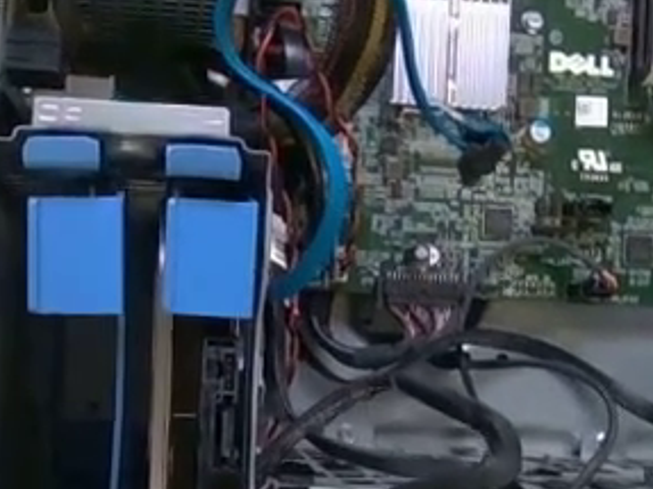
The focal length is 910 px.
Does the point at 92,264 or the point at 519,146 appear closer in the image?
the point at 92,264

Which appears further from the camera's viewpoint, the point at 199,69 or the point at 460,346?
the point at 460,346

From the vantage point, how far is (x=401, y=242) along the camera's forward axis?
355mm

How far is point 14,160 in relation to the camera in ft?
0.658

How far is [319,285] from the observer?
34.5 cm

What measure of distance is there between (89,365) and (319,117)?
126 mm

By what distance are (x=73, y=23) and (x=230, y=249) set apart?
4.76 inches

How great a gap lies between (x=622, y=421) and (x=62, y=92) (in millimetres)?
258

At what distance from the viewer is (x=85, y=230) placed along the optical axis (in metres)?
0.198

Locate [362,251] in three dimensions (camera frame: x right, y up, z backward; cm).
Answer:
(1.3, -0.3, -35.1)

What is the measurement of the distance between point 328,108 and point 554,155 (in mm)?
117

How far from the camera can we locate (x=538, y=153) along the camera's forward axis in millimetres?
370

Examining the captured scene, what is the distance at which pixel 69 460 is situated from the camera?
324 mm

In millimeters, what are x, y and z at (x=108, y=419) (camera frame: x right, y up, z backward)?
(-82, -66, -330)

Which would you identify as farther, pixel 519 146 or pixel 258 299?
pixel 519 146

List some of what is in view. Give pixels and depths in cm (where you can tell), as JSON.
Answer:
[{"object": "blue cable", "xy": [326, 144]}, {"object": "dark disk", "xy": [219, 451], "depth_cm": 20.4}]

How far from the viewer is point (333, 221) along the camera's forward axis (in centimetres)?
25.0

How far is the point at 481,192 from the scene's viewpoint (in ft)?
1.193
